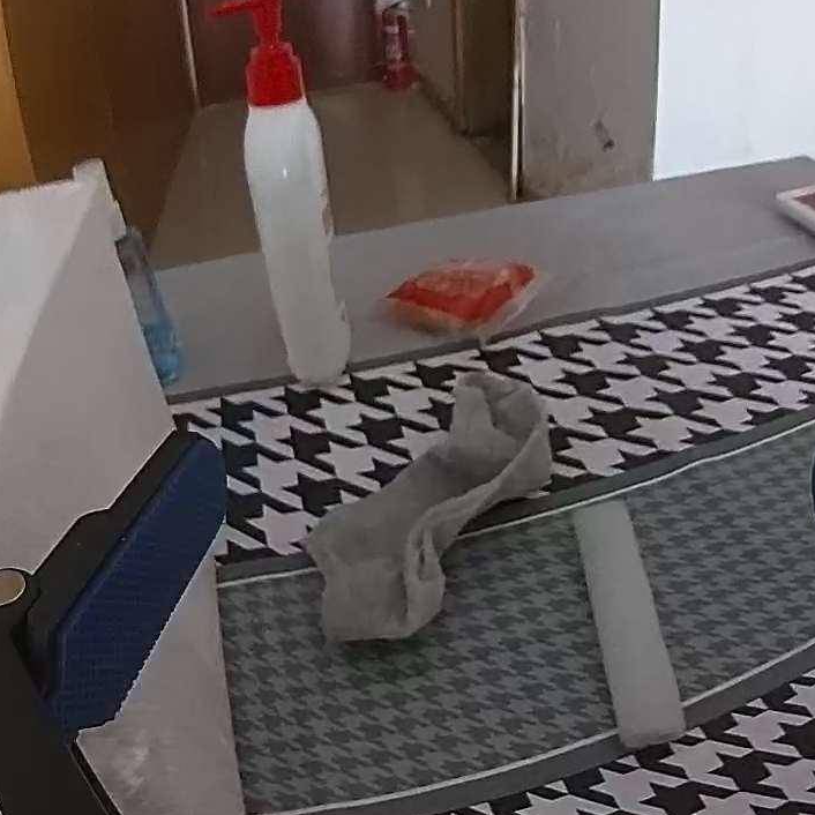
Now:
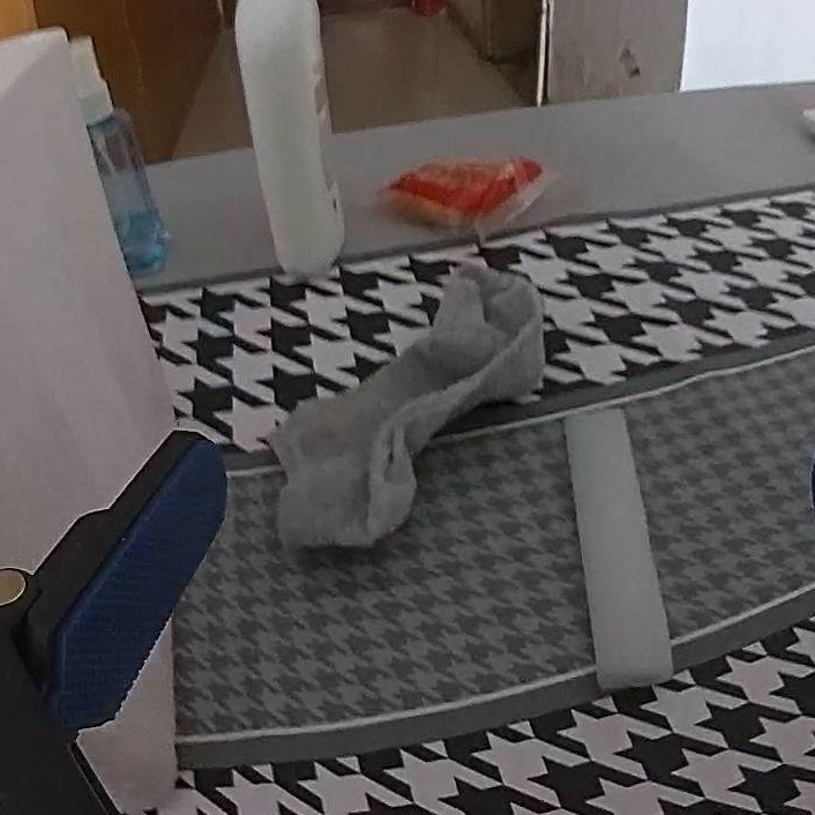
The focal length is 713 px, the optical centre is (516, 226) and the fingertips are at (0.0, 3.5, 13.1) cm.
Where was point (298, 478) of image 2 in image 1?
[336, 580]
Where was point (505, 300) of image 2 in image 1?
[510, 405]
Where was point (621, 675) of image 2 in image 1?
[641, 735]
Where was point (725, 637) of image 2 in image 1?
[730, 696]
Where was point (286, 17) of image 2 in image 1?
[294, 147]
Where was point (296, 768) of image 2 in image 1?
out of view
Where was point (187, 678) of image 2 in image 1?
[249, 763]
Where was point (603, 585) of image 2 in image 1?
[618, 658]
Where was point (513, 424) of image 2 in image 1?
[525, 519]
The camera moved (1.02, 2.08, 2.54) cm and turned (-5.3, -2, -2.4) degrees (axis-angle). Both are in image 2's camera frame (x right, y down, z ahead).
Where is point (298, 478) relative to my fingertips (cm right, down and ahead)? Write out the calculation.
Match in image 1: (336, 580)
Lens distortion: too large to triangulate
Depth ≈ 21.9 cm
Right of the camera ≈ -7.3 cm
Down from the camera ≈ 8.4 cm
Offset = (right, down, depth) − fingertips = (-7.3, 8.4, 21.9) − (0.0, 3.5, 13.1) = (-7.3, 4.9, 8.8) cm
Would the fingertips close on that exact spot? no
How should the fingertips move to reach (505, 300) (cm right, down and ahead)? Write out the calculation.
Match in image 1: (510, 405)
Lens distortion: too large to triangulate
Depth ≈ 29.3 cm
Right of the camera = (x − centre x) × depth / focal length = (505 − 516) × 29.3 / 713 = -0.5 cm
Down from the camera = (y − centre y) × depth / focal length = (300 − 226) × 29.3 / 713 = 3.0 cm
Offset = (right, down, depth) − fingertips = (-0.5, 3.0, 29.3) − (0.0, 3.5, 13.1) = (-0.5, -0.5, 16.2) cm
Would the fingertips close on that exact spot? no
